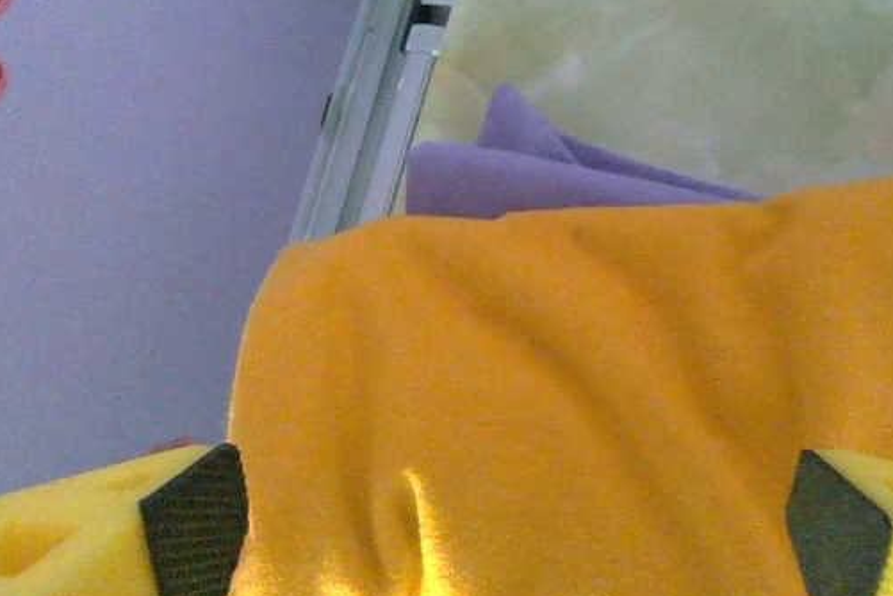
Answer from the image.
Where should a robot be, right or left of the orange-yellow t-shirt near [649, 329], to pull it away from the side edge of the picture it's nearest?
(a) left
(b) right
a
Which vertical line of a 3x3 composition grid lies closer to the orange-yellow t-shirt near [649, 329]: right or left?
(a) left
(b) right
b
